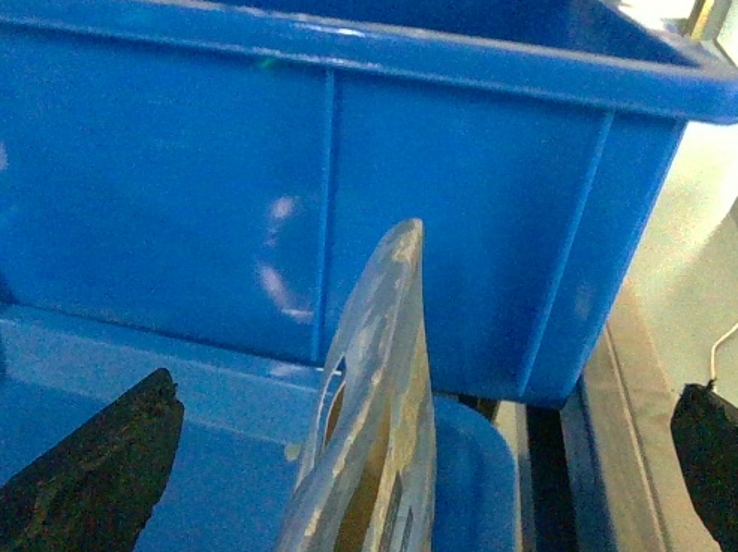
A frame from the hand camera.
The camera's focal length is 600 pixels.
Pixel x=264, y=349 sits 11.6 in from the camera.
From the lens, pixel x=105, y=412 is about 3.4 in away.
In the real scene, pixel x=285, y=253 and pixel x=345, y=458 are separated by 7.0 in, point to point.
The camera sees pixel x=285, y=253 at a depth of 10.2 in.
